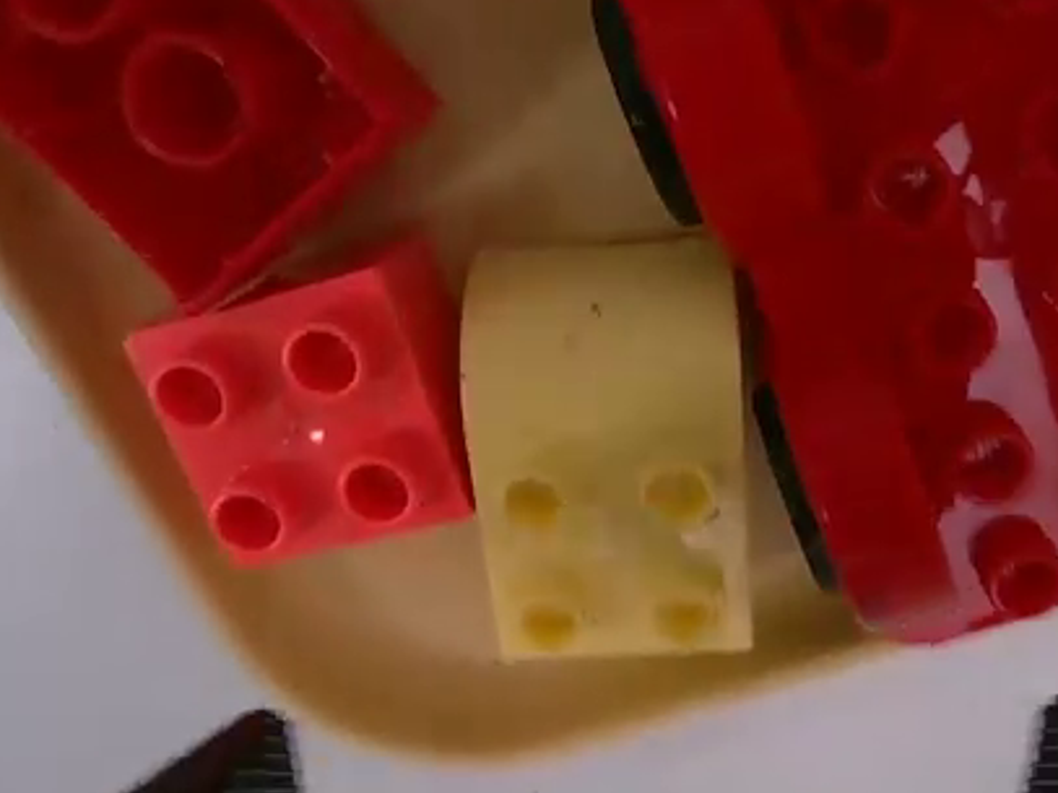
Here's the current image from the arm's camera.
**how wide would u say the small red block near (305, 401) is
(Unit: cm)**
3.6 centimetres

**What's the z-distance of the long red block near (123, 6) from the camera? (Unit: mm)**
103 millimetres

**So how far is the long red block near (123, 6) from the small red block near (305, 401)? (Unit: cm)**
4.6 centimetres

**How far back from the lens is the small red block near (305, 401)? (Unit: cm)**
12.2 centimetres

